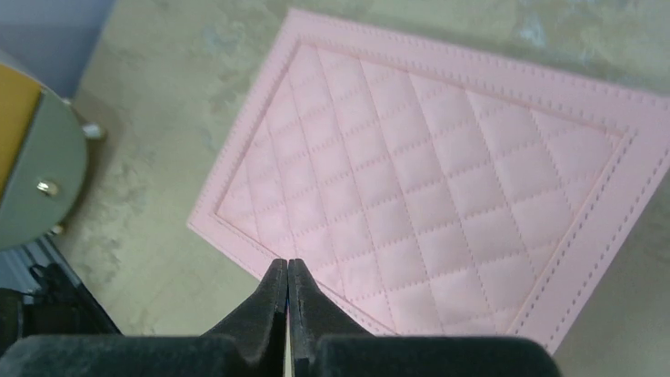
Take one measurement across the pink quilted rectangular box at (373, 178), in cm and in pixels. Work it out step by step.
True size: about 22.9 cm
Edge pixels: (226, 143), (623, 240)
Apparent size = sqrt((623 - 226)^2 + (240 - 143)^2) = 409 px
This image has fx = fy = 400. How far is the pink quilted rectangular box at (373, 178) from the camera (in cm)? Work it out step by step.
Depth = focal length * true size / apparent size = 400 * 22.9 / 409 = 22.4 cm
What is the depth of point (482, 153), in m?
0.198
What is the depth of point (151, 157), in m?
0.488
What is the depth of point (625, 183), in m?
0.168
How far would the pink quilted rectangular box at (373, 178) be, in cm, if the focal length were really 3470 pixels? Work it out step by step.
Depth = focal length * true size / apparent size = 3470 * 22.9 / 409 = 194.3 cm
